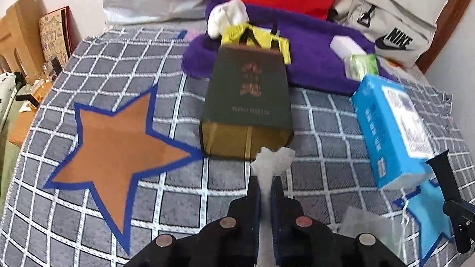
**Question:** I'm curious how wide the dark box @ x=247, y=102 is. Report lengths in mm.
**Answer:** Maybe 77 mm.

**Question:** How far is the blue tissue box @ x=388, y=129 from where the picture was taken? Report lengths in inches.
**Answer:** I'd estimate 8.4 in.

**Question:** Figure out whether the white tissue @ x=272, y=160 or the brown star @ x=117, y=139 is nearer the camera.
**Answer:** The closer one is the white tissue.

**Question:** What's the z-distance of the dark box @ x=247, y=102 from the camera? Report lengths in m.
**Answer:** It's 0.174 m away.

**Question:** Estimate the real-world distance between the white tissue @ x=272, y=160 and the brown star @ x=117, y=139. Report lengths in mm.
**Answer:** roughly 177 mm

